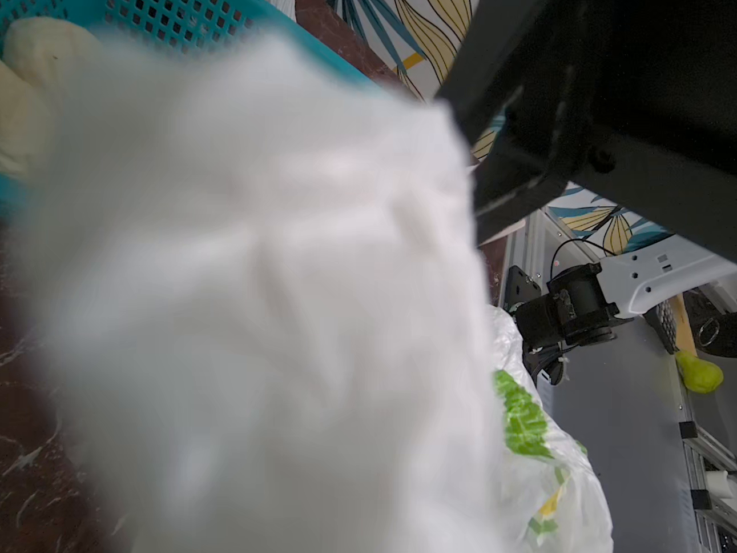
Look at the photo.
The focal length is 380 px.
So how far away from us is the spot at (x=649, y=455) in this picture? I need it in mm.
649
Distance of the spot at (x=28, y=456) from the lens? I need it in mm.
240
How far does the spot at (x=79, y=29) lie from the point of view of this shot? I need it in mm.
283
The spot at (x=639, y=141) is how far from the camera? I need it in mm.
90
Along the camera's depth axis, how much farther is the spot at (x=665, y=173) than the spot at (x=474, y=54)? I need it in mm.
25
distance camera the spot at (x=727, y=3)
I need it in mm.
67
how far the spot at (x=79, y=29) from the spot at (x=665, y=173)
I need it in mm.
372
